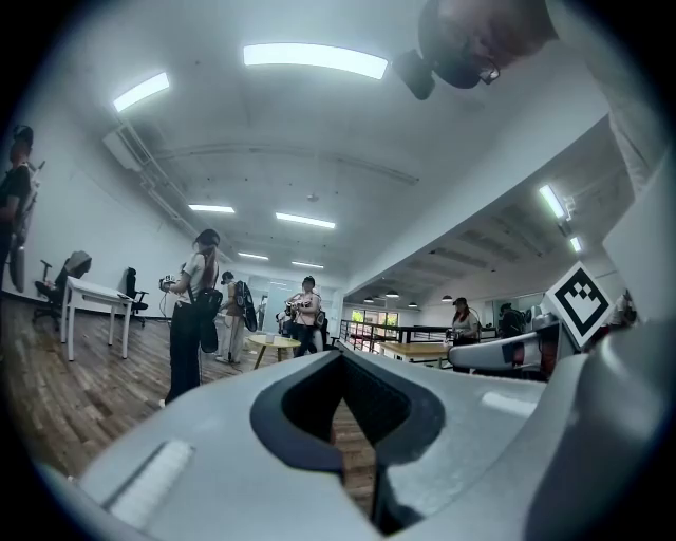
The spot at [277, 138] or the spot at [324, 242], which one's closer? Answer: the spot at [277, 138]
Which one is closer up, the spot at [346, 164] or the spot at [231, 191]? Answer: the spot at [346, 164]
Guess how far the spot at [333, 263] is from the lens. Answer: 20.7 feet
